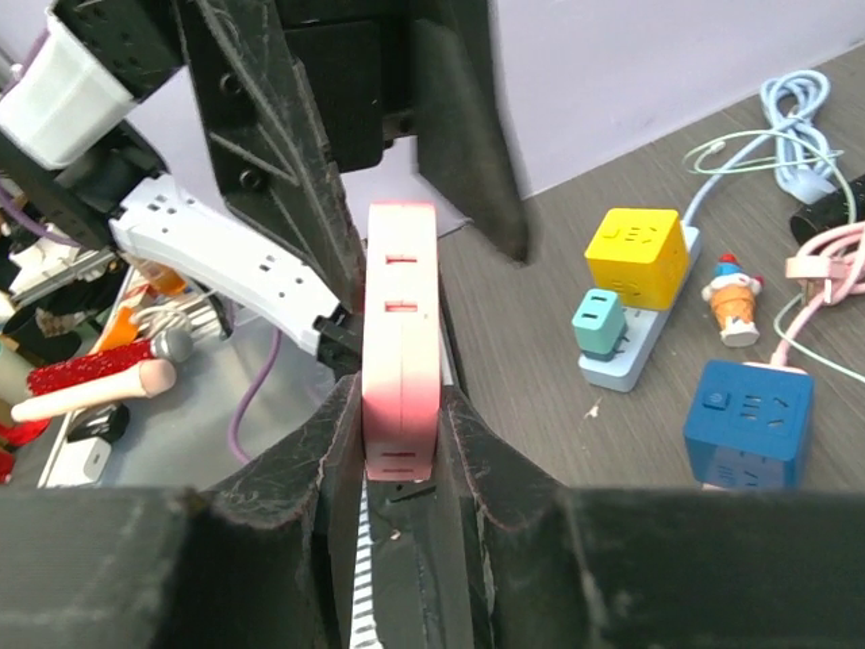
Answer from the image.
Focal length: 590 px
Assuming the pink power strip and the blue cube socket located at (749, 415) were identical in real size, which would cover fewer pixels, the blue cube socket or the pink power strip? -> the blue cube socket
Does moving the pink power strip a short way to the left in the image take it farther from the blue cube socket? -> yes
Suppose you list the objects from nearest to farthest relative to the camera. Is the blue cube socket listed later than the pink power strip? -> yes
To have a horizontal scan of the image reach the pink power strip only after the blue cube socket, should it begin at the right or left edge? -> right
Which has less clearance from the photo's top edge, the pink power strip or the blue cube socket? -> the pink power strip
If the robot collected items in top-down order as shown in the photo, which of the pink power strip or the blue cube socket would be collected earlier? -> the pink power strip
